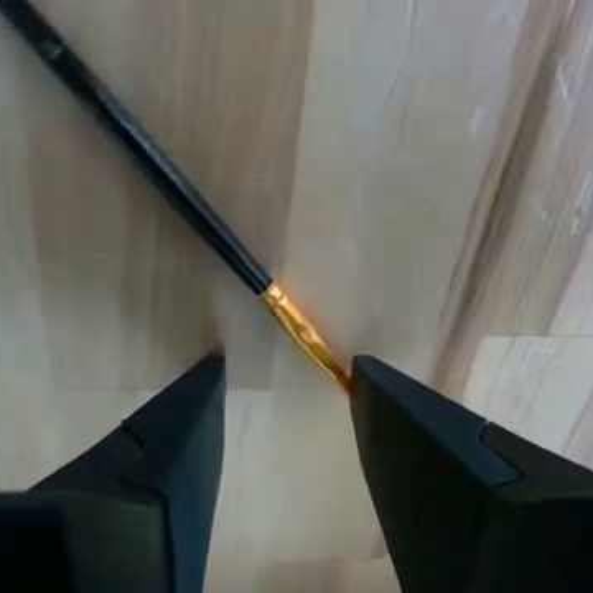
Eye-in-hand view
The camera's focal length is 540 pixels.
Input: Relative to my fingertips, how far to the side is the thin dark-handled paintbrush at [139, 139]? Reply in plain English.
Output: The left/right gap between the gripper fingers and the thin dark-handled paintbrush at [139, 139] measures 26 millimeters to the left.
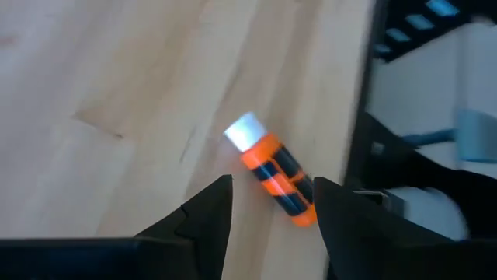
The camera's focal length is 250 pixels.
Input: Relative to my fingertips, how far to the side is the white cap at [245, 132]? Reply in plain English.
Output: The left/right gap between the gripper fingers and the white cap at [245, 132] measures 14 millimeters to the left.
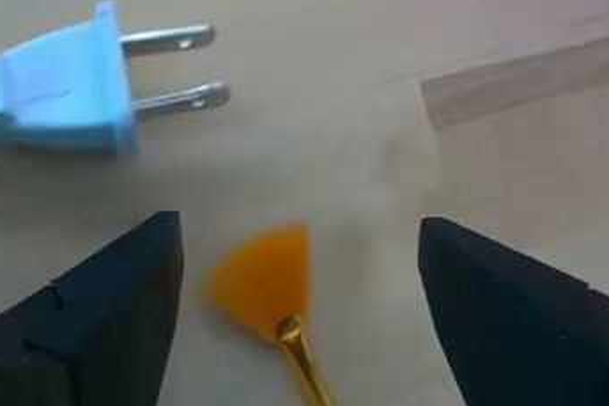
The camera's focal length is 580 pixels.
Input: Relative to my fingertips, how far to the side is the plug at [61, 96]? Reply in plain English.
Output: The left/right gap between the gripper fingers and the plug at [61, 96] measures 38 millimeters to the left.
